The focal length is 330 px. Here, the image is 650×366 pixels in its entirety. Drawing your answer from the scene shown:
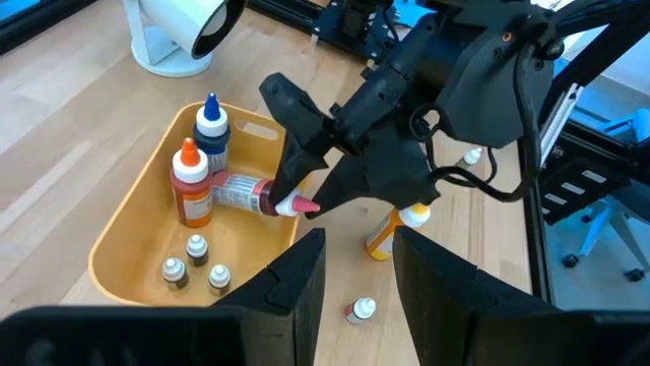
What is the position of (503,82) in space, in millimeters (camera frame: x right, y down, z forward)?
(101, -59, 188)

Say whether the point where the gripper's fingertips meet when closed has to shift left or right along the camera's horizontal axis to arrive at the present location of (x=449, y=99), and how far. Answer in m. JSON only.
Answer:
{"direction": "right", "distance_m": 0.058}

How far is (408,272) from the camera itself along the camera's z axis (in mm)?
89

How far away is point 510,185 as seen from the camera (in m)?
0.518

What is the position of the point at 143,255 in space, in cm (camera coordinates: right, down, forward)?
(-16.6, 6.3, 29.5)

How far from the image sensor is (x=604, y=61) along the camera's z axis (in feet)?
1.605

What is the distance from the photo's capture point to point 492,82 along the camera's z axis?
18.6 cm

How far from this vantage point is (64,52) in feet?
1.362

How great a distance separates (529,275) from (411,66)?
35.8 centimetres

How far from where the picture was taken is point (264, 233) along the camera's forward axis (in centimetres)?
35.6

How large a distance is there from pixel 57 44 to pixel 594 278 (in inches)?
86.39

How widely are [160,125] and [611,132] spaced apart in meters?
1.955

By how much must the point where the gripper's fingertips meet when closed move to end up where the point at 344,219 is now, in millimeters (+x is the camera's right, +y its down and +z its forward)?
(10, 21, 288)

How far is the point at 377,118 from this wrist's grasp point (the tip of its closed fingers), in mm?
144

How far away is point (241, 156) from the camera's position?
381 millimetres

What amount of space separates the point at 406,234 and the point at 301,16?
1.936 feet

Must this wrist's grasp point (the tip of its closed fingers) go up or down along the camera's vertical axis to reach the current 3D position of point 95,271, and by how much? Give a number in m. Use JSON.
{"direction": "down", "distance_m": 0.040}

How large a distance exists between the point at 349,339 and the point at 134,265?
8.25 inches

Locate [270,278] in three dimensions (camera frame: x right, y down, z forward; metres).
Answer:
(-0.012, 0.019, 0.069)

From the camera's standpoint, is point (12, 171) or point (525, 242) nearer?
point (12, 171)

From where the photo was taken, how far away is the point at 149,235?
0.299 m

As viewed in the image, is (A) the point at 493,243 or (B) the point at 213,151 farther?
(A) the point at 493,243

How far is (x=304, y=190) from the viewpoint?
38.8cm

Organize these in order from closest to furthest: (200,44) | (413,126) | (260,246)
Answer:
(413,126), (260,246), (200,44)

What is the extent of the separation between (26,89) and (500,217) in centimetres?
62.1

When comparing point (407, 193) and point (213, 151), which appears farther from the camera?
point (213, 151)

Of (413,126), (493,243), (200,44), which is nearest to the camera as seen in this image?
(413,126)
